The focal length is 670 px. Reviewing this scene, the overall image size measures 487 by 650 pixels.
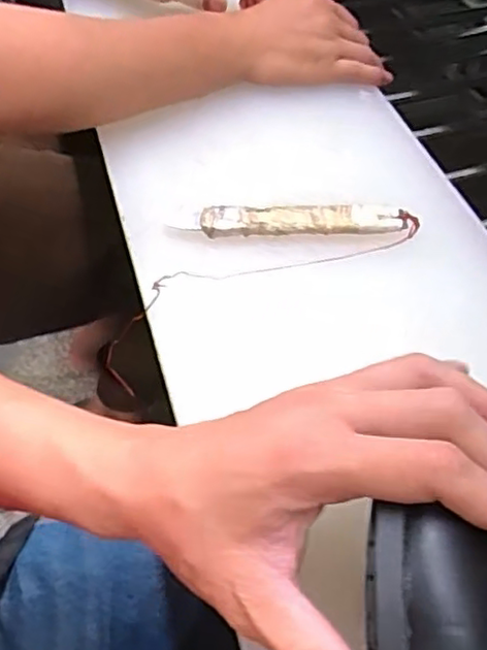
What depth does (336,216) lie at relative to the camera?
462mm

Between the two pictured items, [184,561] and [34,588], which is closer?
[184,561]

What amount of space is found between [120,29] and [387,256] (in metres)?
0.258

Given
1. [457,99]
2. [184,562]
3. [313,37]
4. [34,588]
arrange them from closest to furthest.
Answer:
[184,562]
[34,588]
[313,37]
[457,99]

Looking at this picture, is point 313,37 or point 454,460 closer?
point 454,460

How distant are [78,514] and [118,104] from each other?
348 mm

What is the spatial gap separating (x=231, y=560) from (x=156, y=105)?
39.4 centimetres

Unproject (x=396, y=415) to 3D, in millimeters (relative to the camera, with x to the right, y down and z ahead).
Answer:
(60, 35, 263)

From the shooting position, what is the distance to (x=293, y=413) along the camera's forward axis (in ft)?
0.897

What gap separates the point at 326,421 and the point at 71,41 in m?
0.364

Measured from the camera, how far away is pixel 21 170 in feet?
2.244

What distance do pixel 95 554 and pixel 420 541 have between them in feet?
0.953

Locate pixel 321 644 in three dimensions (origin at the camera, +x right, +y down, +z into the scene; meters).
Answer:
(0.027, 0.111, 0.240)

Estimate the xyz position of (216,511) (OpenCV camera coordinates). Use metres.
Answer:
(-0.010, 0.071, 0.260)

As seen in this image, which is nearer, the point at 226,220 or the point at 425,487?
the point at 425,487

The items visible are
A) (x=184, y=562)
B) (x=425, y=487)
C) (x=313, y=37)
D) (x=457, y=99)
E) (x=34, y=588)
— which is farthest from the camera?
(x=457, y=99)

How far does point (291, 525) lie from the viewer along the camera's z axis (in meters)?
0.258

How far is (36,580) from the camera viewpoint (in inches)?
17.97

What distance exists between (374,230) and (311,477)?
25.1cm

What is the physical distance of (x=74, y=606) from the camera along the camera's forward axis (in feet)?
1.477

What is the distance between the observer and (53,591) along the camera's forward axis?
453mm

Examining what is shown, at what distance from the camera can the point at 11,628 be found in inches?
16.96

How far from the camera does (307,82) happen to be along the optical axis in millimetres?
567
